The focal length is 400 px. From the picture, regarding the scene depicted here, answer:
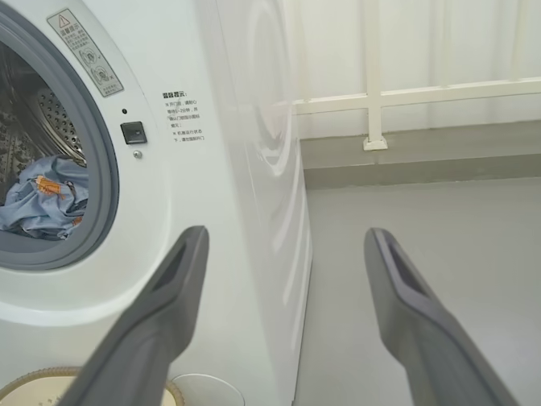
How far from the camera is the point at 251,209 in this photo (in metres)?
0.435

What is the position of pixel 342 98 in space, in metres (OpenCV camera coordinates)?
(0.225, -0.330, 1.248)

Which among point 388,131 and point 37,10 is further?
point 388,131

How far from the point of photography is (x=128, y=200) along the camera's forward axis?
1.426 ft

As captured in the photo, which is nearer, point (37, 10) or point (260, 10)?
point (37, 10)

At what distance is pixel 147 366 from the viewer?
2.81 inches

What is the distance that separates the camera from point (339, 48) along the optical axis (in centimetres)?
121.7

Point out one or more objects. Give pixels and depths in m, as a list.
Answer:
- clothes (41, 206): 0.531 m
- cream railing (485, 85): 1.161 m

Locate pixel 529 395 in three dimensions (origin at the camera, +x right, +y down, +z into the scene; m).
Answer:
(0.380, 0.283, 0.563)

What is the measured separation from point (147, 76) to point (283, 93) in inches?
13.99

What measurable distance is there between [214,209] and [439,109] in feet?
3.744

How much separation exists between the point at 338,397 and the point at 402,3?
106.5 cm

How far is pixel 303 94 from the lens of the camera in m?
1.305

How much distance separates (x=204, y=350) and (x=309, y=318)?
32.0 centimetres

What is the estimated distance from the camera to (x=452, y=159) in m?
1.142

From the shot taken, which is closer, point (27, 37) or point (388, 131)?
point (27, 37)

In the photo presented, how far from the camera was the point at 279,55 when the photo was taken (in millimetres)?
632

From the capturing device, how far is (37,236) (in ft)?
1.795
